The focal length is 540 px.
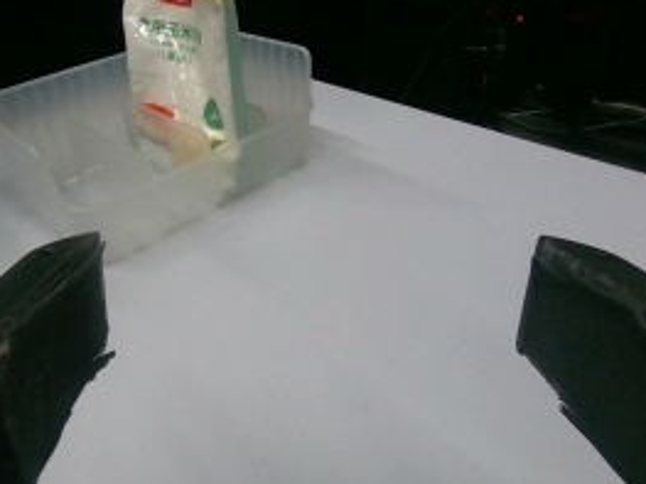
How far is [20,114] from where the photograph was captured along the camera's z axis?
0.385 metres

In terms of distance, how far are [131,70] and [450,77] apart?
4.689 ft

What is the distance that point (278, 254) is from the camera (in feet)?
1.197

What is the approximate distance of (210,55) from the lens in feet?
1.256

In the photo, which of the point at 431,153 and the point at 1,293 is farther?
the point at 431,153

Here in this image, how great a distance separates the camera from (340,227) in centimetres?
39.0

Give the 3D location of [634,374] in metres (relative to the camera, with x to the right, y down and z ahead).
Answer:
(0.041, 0.018, 0.076)

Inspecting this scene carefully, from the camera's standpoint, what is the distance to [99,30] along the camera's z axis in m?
0.985

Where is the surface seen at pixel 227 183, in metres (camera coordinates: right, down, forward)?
(-0.074, -0.045, 0.400)

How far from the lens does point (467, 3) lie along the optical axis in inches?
61.32

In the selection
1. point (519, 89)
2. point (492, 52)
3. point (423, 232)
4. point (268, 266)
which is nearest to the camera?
point (268, 266)

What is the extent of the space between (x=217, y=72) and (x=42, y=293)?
345 mm

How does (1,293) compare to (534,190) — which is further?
(534,190)

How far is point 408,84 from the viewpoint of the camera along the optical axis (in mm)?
1697

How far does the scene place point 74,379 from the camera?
0.078 meters

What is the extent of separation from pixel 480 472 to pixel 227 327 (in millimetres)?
150

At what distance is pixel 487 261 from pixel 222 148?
19.5 centimetres

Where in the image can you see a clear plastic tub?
(60,156)
